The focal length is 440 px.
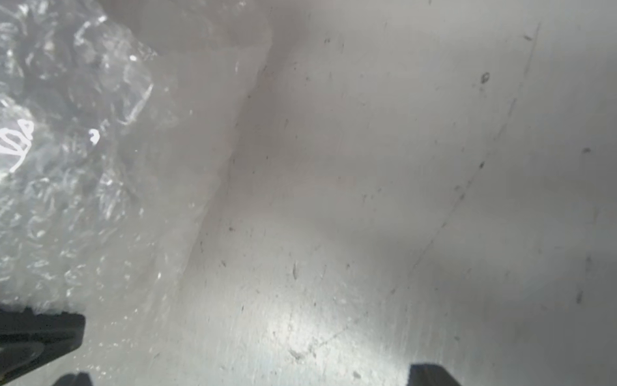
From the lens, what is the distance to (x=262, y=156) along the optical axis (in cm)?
14.9

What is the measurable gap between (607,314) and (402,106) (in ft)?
0.206

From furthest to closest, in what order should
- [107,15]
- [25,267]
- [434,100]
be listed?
[434,100], [25,267], [107,15]

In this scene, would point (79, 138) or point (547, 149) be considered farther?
point (547, 149)

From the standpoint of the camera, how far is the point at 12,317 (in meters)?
0.108

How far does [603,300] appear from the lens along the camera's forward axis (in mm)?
122

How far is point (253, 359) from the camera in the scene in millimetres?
155

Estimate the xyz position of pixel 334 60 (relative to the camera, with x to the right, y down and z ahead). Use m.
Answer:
(0.007, -0.039, 0.139)

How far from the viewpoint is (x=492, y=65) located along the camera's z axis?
12.7cm

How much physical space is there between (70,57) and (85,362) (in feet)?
0.349

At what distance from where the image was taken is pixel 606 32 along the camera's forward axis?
0.390 ft

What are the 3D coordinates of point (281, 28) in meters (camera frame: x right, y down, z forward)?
(-0.009, -0.051, 0.144)

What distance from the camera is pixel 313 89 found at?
0.465 ft

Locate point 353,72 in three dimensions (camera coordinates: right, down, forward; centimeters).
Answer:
(1.3, -3.5, 13.7)

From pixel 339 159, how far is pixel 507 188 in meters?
0.043

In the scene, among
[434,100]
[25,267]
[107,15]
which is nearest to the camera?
[107,15]

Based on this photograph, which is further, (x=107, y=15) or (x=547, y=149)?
(x=547, y=149)

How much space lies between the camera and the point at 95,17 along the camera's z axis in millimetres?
81

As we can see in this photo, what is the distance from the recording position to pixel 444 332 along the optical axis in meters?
0.134

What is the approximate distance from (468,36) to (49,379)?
0.161 meters

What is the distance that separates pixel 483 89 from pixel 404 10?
30 millimetres

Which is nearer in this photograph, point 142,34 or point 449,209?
point 142,34

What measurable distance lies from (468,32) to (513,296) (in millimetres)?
64
